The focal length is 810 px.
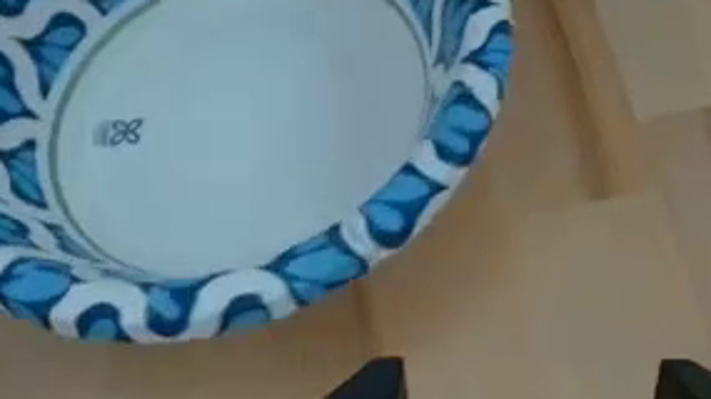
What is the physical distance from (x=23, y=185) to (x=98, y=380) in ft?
0.214

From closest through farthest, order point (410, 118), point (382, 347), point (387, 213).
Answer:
point (387, 213) < point (382, 347) < point (410, 118)

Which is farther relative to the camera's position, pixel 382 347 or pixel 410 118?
pixel 410 118

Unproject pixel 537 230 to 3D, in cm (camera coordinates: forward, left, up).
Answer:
(24.2, -5.6, -1.0)

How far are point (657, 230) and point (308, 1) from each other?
0.486ft

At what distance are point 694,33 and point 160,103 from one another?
0.609 feet

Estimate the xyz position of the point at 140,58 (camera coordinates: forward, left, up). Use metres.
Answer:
(0.299, 0.074, 0.049)

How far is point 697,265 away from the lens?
22.7 centimetres

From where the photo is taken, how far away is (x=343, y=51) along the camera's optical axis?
0.286m

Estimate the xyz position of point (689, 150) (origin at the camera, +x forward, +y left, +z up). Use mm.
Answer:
(247, -106, 16)

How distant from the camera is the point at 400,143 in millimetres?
262

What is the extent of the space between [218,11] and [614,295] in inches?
6.87

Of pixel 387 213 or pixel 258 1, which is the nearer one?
pixel 387 213

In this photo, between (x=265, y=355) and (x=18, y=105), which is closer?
(x=265, y=355)

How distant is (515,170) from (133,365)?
0.130m

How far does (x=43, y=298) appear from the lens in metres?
0.206

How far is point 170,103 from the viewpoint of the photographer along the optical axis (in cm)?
28.9

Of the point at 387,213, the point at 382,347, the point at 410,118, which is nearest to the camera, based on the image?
the point at 387,213

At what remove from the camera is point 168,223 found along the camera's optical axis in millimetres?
265

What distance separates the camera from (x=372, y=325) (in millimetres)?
236

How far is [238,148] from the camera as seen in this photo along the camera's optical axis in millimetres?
275

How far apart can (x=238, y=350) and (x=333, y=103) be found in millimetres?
89

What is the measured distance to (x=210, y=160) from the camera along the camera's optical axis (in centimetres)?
27.5
